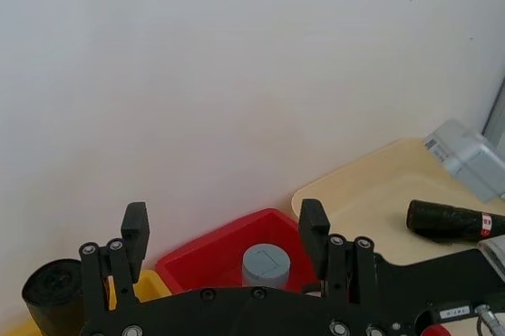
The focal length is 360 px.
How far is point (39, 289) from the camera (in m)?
0.250
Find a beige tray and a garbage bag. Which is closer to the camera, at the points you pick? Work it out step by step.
Beige tray: pixel (360, 187), depth ≈ 56.1 cm
Garbage bag: pixel (451, 222), depth ≈ 47.4 cm
Depths: 47.4 < 56.1
Answer: garbage bag
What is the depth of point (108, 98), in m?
0.304
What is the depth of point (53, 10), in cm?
25.6
